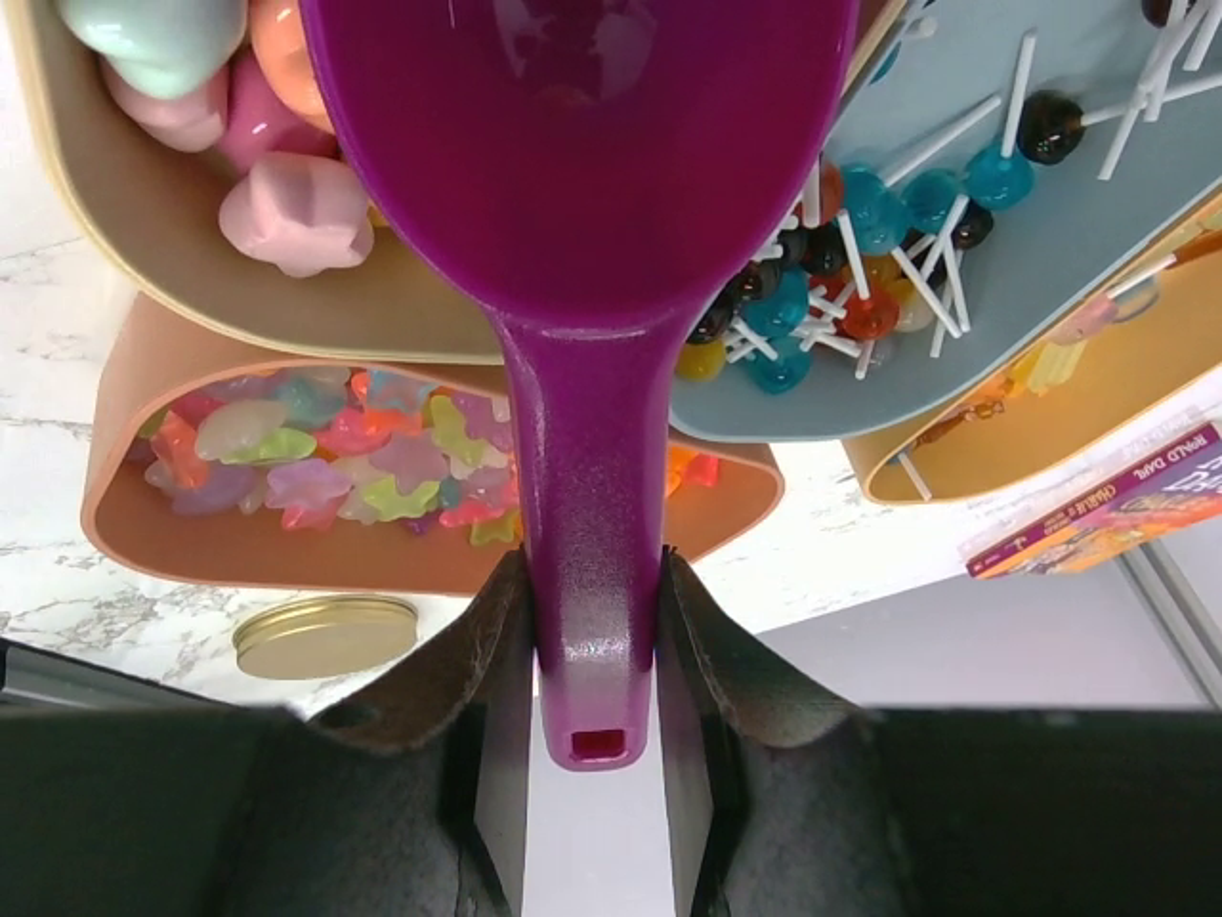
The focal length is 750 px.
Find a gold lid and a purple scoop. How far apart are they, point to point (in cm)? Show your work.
Gold lid: at (329, 637), depth ≈ 34.5 cm
Purple scoop: at (575, 155), depth ≈ 8.5 cm
Gap across the image ≈ 17.1 cm
Depth gap = 34.5 - 8.5 = 26.0 cm
Total distance = sqrt(gap across the image^2 + depth gap^2) = sqrt(17.1^2 + 26.0^2) = 31.1 cm
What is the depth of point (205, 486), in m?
0.181
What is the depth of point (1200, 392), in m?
0.387
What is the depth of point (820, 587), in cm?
53.3
